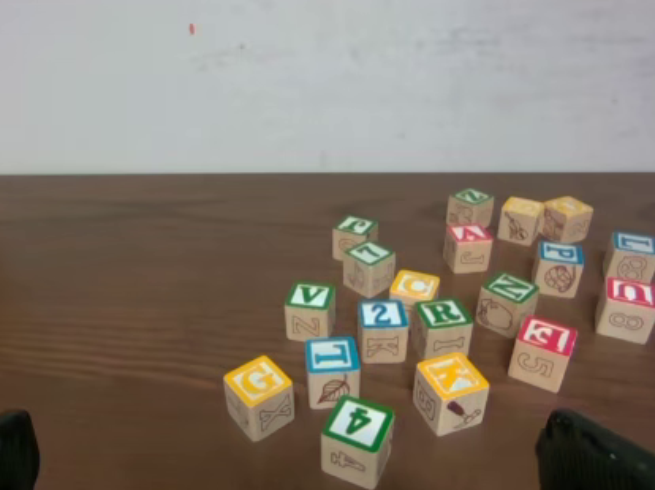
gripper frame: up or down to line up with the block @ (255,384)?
Down

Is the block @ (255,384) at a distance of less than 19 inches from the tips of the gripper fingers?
Yes

